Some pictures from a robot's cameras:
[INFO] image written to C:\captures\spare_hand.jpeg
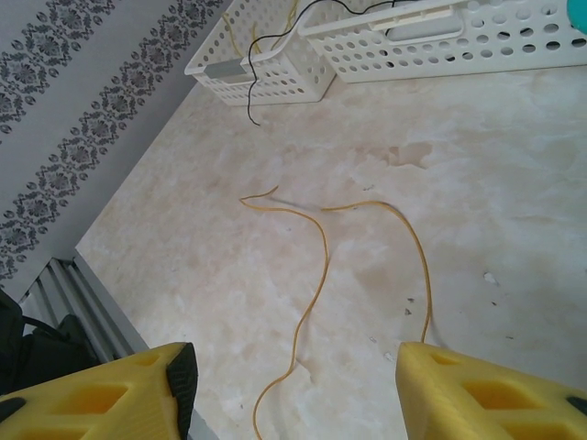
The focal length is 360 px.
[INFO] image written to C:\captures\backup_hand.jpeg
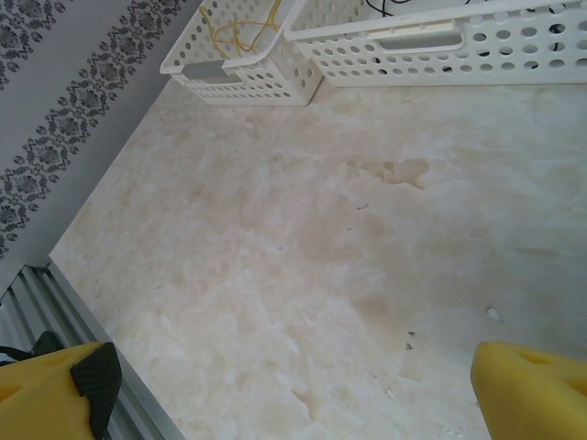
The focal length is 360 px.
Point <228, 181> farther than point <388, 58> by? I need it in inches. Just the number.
4.4
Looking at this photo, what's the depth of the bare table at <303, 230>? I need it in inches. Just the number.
12.8
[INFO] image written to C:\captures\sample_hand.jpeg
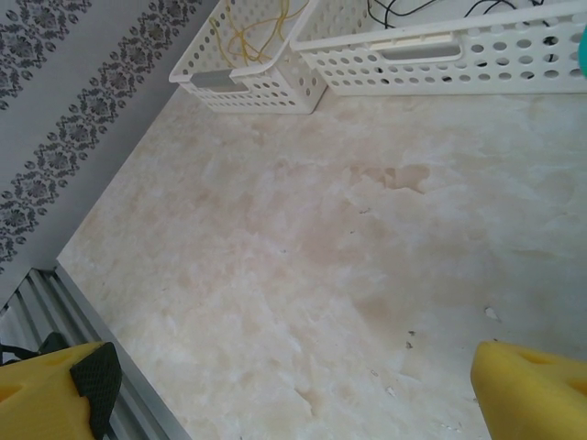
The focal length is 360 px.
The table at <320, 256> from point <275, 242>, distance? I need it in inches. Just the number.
2.2
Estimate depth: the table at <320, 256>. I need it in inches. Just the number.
12.4
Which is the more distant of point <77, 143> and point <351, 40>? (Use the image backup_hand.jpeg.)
point <77, 143>
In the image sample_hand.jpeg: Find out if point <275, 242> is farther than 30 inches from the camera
No
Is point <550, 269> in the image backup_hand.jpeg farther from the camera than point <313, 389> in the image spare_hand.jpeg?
No
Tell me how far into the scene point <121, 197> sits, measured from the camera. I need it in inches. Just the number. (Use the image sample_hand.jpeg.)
22.7
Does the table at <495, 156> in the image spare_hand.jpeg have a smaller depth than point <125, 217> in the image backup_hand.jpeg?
Yes
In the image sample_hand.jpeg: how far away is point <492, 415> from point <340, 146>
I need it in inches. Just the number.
12.0
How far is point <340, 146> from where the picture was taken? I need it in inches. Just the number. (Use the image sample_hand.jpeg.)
14.3
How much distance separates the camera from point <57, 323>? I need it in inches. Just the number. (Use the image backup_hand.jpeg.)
19.1
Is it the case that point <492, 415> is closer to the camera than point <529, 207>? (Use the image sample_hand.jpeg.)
Yes
